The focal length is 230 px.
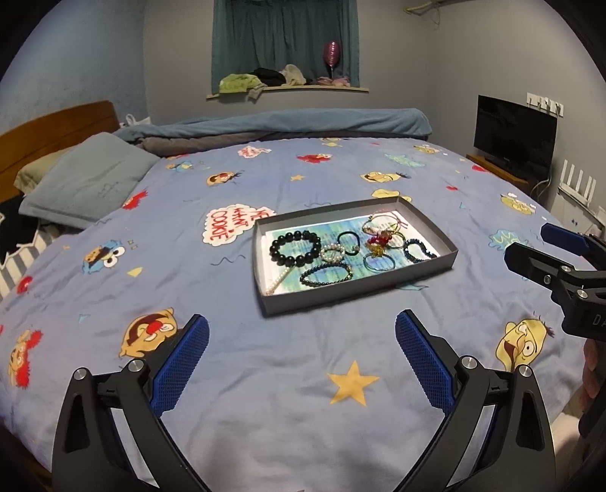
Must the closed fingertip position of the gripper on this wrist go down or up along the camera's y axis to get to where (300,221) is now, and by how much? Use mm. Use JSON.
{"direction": "up", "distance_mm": 87}

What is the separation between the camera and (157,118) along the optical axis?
1.744 meters

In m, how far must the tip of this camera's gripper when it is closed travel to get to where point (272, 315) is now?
0.161

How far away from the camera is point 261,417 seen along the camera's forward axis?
173mm

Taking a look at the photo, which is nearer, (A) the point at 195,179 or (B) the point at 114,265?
(B) the point at 114,265

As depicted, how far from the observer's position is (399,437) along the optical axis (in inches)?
5.83

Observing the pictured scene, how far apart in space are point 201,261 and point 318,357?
0.249m

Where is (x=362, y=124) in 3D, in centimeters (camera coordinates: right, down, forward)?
(31.9, -67.6, 110.1)

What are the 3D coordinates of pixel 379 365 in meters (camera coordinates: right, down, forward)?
(0.079, 0.120, 0.213)

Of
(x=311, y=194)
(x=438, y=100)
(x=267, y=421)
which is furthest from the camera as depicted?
(x=438, y=100)

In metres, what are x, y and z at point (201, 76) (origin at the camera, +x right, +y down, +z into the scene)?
(-0.976, -1.664, 1.613)

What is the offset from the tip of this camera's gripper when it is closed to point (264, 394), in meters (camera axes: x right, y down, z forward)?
(-0.037, 0.105, 0.061)

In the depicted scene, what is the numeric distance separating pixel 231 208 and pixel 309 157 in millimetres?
441

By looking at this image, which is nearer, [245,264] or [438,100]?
[245,264]

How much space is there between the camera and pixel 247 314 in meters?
0.282

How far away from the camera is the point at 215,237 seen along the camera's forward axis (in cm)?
42.2

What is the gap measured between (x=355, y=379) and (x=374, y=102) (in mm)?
2568

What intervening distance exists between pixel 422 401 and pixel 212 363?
0.726ft

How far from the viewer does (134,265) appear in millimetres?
351

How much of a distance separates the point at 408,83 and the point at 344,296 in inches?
105.33

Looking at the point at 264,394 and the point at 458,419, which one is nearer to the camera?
the point at 458,419

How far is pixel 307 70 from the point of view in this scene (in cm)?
220.3

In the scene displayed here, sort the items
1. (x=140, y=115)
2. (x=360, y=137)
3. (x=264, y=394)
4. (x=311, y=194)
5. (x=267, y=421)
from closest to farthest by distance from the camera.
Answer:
(x=267, y=421), (x=264, y=394), (x=311, y=194), (x=360, y=137), (x=140, y=115)

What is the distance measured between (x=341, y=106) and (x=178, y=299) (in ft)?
7.829

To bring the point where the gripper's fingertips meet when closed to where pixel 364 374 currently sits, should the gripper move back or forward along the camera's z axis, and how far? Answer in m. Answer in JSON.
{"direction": "forward", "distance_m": 0.076}

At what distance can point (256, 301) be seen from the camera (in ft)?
0.983

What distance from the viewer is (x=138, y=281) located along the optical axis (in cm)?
32.1
